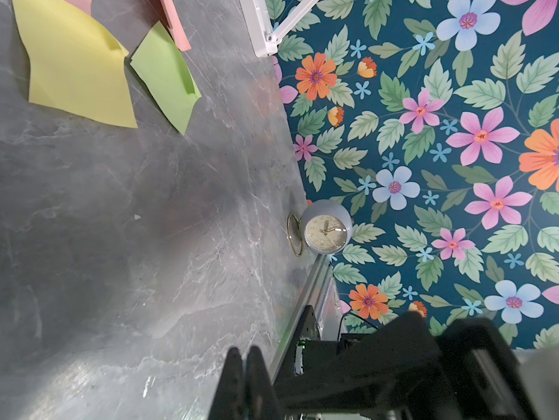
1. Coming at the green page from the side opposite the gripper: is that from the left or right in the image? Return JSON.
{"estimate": "left"}
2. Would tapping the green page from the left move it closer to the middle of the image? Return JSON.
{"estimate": "yes"}
